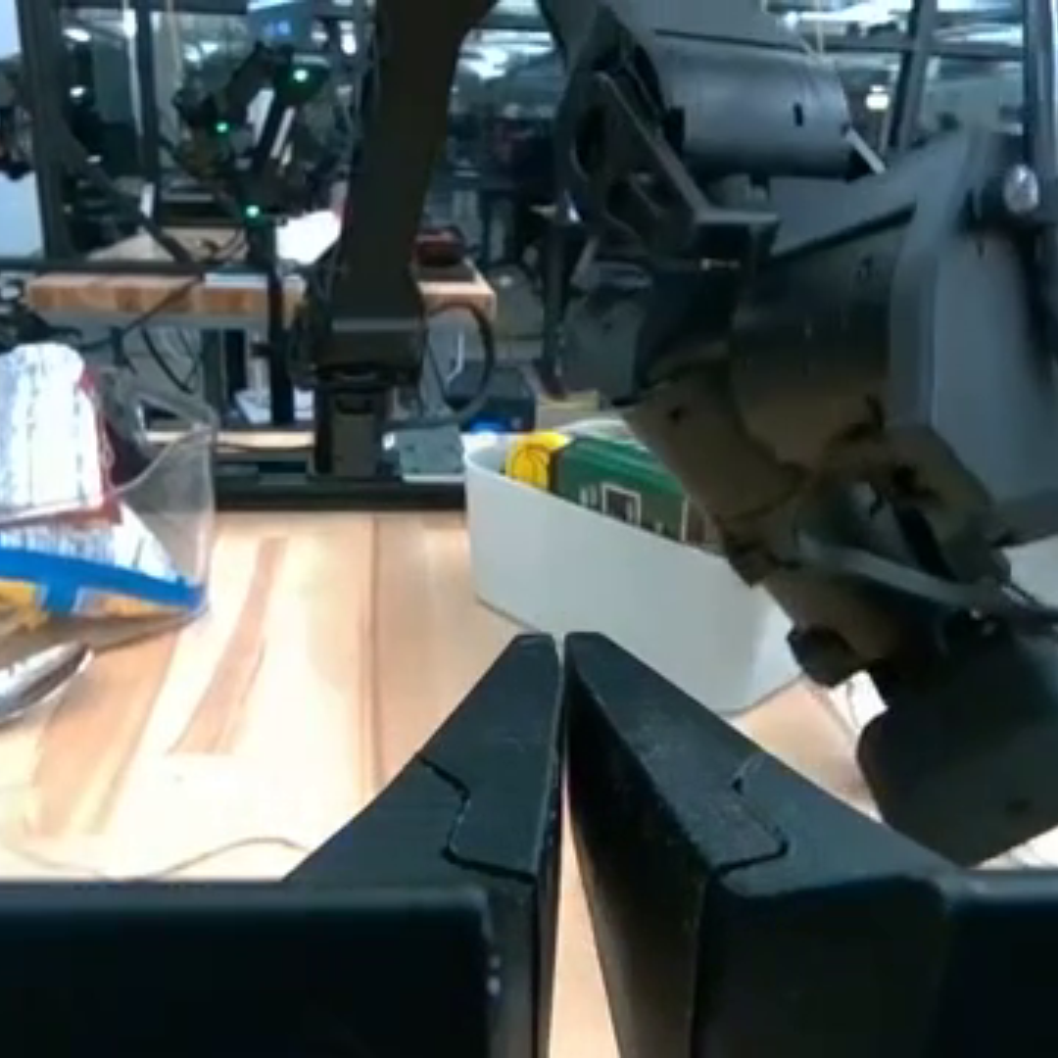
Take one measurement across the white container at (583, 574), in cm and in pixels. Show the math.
True size ~ 18.1 cm
Edge pixels: (469, 506), (784, 683)
Size in pixels = sqrt((784 - 469)**2 + (683 - 506)**2) = 361 px
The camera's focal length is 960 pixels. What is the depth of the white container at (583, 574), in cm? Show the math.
Depth = focal length * true size / size in pixels = 960 * 18.1 / 361 = 48.1 cm
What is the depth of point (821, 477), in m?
0.231
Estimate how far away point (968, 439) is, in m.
0.189
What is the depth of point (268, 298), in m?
1.622
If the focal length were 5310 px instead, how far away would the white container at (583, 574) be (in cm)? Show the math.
Depth = focal length * true size / size in pixels = 5310 * 18.1 / 361 = 266.2 cm
